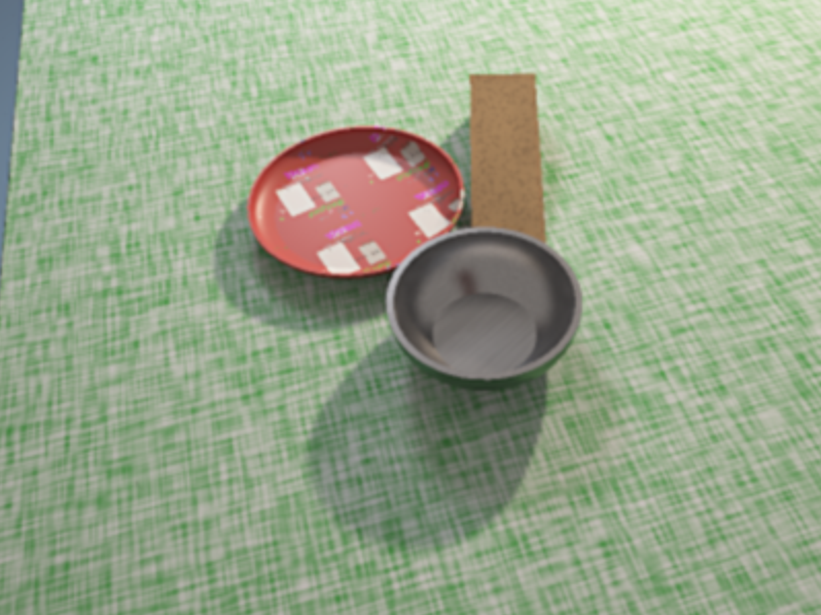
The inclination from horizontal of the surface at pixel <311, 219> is 0°.
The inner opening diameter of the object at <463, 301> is 10.6cm.
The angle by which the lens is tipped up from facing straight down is 39°.
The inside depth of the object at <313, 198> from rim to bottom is 1.3cm.
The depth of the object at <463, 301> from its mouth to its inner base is 3.4cm.
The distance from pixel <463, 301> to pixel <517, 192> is 9.7cm.
